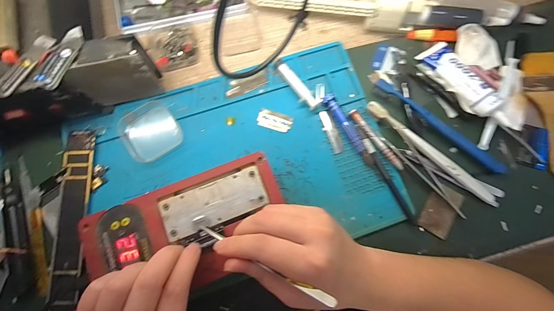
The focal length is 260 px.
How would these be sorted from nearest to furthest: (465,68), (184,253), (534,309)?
1. (184,253)
2. (534,309)
3. (465,68)

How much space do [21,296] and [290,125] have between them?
1.165 ft

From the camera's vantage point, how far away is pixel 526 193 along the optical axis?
0.323 meters

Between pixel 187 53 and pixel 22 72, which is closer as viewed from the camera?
pixel 22 72

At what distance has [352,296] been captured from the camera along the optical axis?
0.701ft

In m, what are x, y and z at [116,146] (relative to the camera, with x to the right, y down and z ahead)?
(-0.199, -0.011, 0.327)

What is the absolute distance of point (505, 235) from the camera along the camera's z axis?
0.315 metres

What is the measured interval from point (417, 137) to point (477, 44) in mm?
158

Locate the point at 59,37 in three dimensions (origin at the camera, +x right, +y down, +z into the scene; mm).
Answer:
(-218, -119, 264)

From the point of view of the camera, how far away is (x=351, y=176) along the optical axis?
0.325 metres

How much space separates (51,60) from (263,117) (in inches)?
8.72

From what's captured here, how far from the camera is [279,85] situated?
346mm

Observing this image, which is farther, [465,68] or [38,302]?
[465,68]

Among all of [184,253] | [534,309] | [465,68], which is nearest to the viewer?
[184,253]

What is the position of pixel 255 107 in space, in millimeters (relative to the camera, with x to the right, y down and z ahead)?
(-28, -63, 343)

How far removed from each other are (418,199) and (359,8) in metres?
0.256

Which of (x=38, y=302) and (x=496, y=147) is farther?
(x=496, y=147)

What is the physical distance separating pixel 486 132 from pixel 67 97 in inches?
19.59

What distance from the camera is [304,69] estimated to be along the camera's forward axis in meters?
0.351

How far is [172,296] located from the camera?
0.651 feet

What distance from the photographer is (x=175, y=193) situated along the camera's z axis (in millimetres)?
261

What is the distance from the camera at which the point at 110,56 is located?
0.851ft

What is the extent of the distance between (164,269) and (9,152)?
27.9cm
